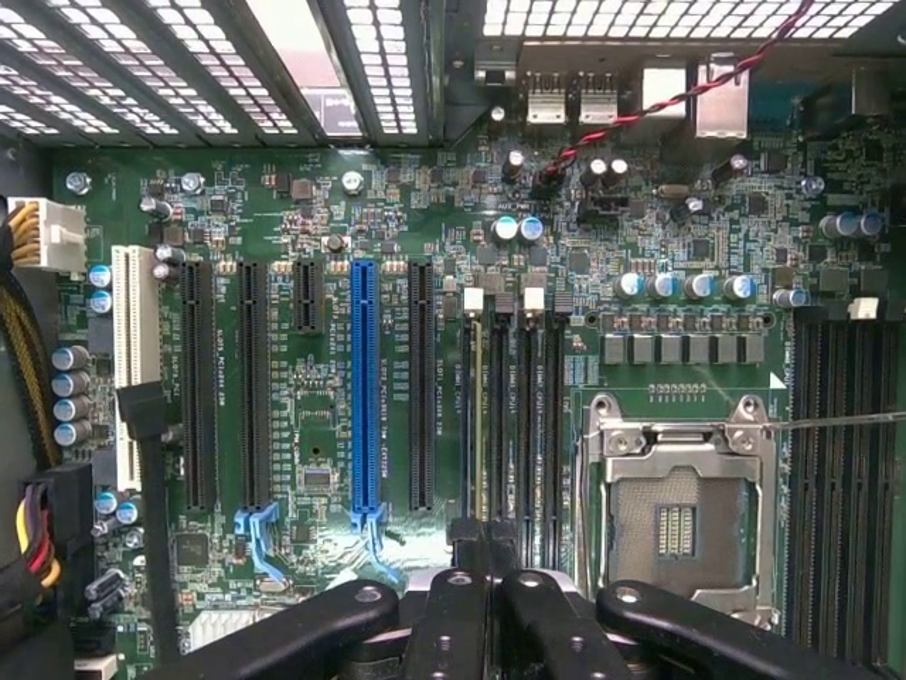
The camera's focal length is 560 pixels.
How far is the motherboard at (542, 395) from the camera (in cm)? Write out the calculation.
Actual size ≈ 30.5 cm
Endpoints: (70, 409), (889, 386)
Size in pixels = √((889 - 70)² + (409 - 386)²) = 819 px
Depth = focal length · actual size / size in pixels = 560 · 30.5 / 819 = 20.9 cm
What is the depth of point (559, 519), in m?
0.210
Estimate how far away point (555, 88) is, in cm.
18.9
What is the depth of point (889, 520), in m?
0.211
